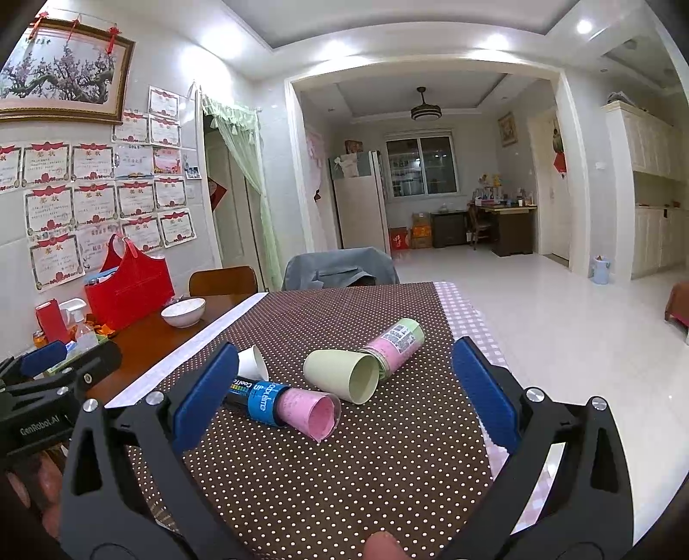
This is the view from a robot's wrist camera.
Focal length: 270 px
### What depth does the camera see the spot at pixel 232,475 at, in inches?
about 9.5 in

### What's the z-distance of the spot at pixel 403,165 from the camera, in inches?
about 186.9 in

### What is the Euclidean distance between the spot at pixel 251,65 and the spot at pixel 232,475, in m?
about 3.005 m

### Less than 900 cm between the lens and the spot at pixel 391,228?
yes

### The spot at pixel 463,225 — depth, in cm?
about 442.6 cm

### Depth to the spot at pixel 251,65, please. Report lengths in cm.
about 198.0 cm

